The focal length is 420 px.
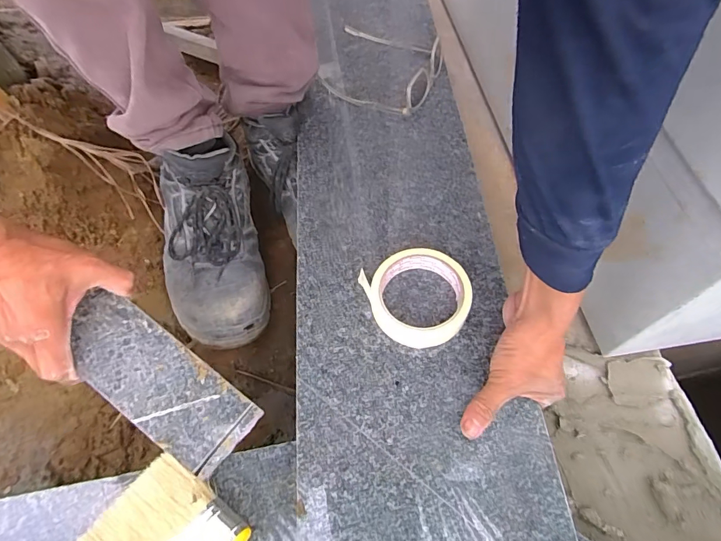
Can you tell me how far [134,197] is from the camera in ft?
1.98

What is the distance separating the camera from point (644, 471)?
372 millimetres

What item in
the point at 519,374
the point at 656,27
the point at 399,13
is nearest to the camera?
the point at 656,27

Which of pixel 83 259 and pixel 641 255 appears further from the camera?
pixel 83 259

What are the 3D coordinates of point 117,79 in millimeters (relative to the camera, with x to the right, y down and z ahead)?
(-224, -177, 408)

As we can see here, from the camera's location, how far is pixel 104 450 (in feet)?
1.59

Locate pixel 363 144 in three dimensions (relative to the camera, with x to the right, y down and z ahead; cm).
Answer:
(0.5, -15.8, 53.0)

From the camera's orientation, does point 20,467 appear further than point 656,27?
Yes

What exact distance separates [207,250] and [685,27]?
18.23 inches

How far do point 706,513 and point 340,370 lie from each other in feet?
1.15

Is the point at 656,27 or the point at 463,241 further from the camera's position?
the point at 463,241

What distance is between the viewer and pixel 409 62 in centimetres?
61.3

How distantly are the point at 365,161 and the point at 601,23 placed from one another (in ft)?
1.14

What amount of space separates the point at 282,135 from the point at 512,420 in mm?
413

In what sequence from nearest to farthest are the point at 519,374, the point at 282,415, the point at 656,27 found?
the point at 656,27 < the point at 519,374 < the point at 282,415

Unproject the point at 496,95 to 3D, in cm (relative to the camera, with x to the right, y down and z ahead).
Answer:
(19.5, -24.8, 58.4)

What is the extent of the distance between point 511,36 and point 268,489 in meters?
0.59

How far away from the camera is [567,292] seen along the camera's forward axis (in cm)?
29.4

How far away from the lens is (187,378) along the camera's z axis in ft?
1.25

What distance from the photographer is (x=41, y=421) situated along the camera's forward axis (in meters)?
0.49

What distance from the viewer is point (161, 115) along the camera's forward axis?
421 mm

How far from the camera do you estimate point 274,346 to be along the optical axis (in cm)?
53.5

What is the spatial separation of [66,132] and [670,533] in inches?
31.75
